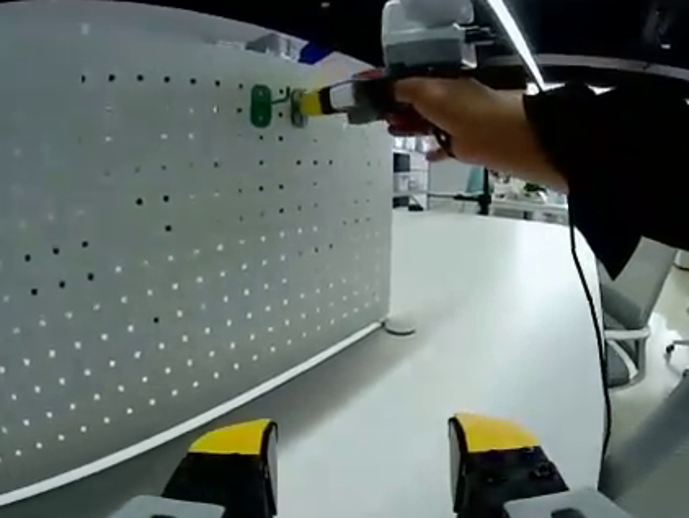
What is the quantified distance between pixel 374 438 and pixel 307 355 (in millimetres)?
158

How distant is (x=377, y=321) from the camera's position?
1.817 ft

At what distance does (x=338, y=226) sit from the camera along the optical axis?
1.441ft

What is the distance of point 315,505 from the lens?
22.5 cm

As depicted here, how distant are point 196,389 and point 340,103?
11.99 inches

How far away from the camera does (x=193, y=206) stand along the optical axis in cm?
28.4

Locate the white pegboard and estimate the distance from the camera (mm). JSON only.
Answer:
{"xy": [111, 249], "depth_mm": 230}

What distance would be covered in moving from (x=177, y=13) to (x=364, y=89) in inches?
122.43

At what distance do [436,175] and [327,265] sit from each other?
4728mm

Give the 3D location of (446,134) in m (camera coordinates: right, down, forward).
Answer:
(0.082, -0.101, 0.260)

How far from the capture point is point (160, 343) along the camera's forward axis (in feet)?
0.902

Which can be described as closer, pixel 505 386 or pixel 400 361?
pixel 505 386

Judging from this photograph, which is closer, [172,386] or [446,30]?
[446,30]

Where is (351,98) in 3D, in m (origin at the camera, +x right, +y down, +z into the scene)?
(0.005, -0.135, 0.271)

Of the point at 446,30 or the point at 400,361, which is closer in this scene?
the point at 446,30

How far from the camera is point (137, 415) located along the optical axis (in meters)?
0.258

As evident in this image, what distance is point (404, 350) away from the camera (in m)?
0.475

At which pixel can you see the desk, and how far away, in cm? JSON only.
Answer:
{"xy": [487, 330], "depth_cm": 51.9}

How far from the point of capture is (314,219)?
1.322 ft
